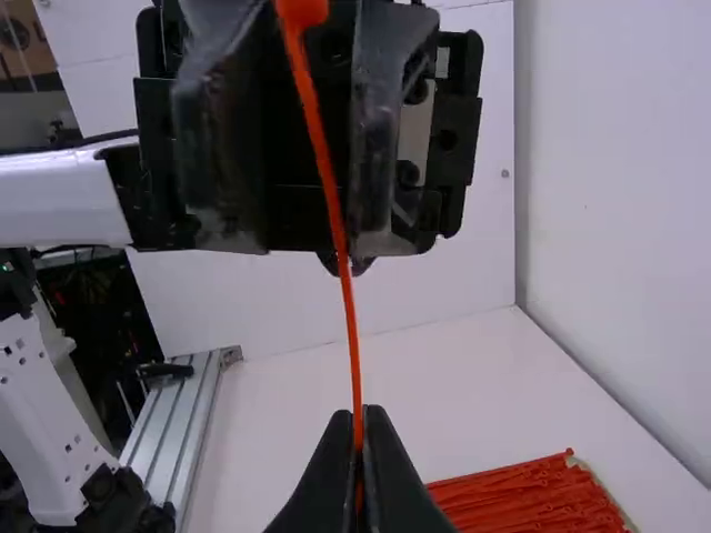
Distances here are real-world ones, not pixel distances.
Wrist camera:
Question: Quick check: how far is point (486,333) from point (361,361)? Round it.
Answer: I'd say 26 centimetres.

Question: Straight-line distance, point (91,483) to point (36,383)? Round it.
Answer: I'd say 11 centimetres.

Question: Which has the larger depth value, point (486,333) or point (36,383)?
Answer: Point (486,333) is further away.

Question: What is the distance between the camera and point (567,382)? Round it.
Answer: Depth: 74 centimetres.

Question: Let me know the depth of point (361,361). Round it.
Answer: 87 centimetres or so.

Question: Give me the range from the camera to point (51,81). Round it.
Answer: Somewhere near 205 centimetres.

